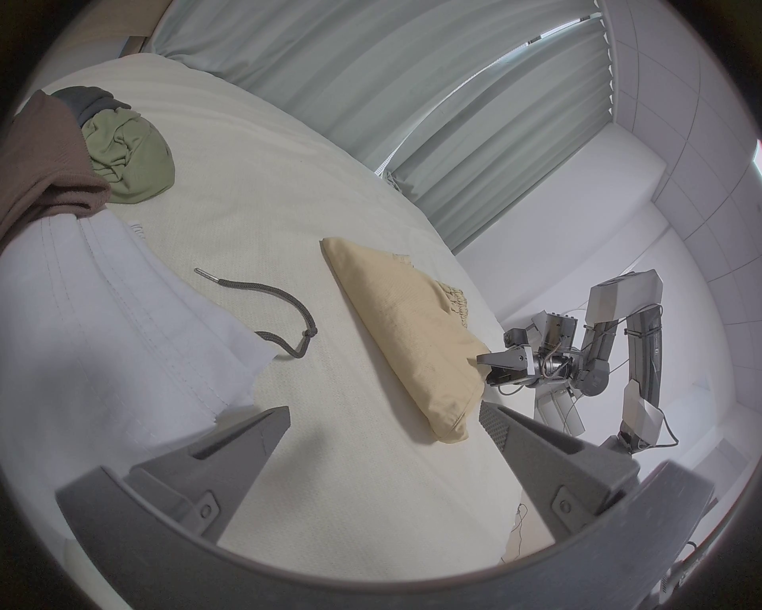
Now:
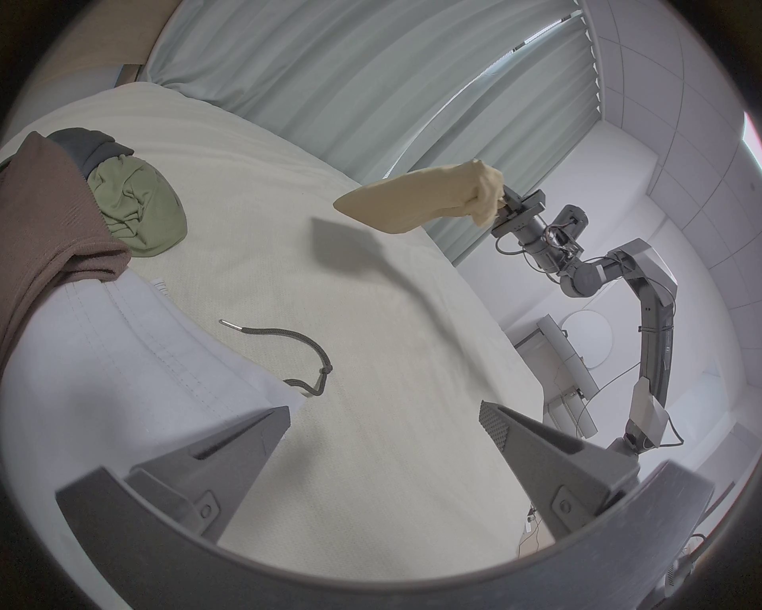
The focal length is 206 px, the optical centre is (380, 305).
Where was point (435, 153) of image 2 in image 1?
[442, 138]
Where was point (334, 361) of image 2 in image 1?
[319, 325]
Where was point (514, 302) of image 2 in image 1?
[511, 295]
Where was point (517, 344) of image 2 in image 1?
[510, 336]
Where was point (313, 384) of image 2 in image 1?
[294, 345]
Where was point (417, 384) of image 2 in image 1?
hidden
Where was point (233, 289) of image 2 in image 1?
[215, 240]
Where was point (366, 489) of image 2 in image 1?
[347, 470]
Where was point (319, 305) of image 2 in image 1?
[308, 267]
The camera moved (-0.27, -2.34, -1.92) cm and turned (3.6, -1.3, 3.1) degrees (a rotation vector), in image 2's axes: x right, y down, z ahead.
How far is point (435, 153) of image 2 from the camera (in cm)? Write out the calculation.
Match in image 1: (442, 138)
Lens distortion: too large to triangulate
Depth: about 112.3 cm
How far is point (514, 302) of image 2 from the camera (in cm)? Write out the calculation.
Match in image 1: (511, 295)
Lens distortion: too large to triangulate
Depth: about 203.6 cm
